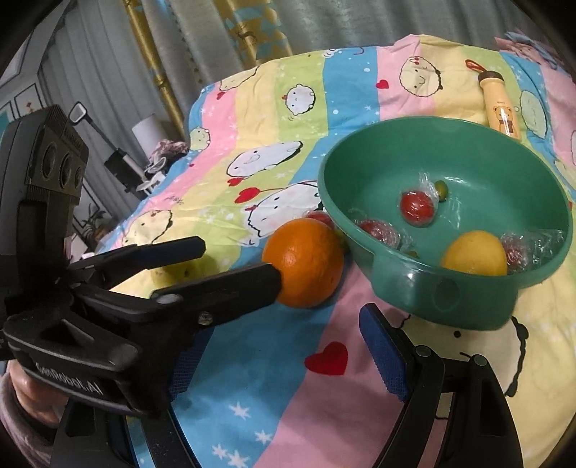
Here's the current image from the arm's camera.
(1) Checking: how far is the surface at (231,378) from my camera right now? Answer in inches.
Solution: 5.5 inches
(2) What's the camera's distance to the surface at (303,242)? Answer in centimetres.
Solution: 14.0 centimetres
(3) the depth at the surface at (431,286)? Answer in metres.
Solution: 0.073 metres
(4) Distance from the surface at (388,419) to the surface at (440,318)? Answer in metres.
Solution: 0.073 metres
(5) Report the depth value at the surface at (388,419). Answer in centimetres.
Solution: 8.8 centimetres
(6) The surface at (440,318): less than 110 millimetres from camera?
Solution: yes
